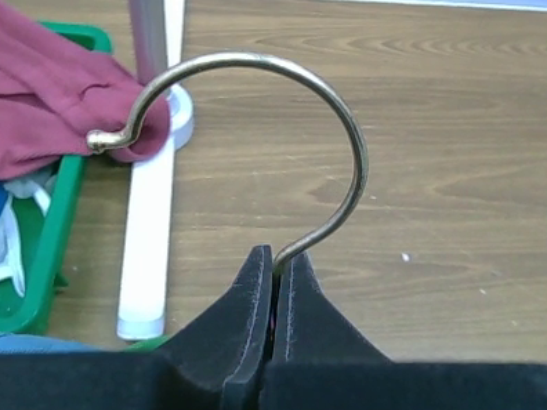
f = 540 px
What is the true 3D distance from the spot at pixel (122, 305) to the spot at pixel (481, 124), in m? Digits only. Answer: 0.354
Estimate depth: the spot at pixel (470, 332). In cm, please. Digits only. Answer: 39.9
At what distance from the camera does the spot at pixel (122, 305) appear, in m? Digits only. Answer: 0.365
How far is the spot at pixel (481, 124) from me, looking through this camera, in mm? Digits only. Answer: 497
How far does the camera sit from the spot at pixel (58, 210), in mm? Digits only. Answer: 353
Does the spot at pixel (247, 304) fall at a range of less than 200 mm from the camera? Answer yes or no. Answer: yes
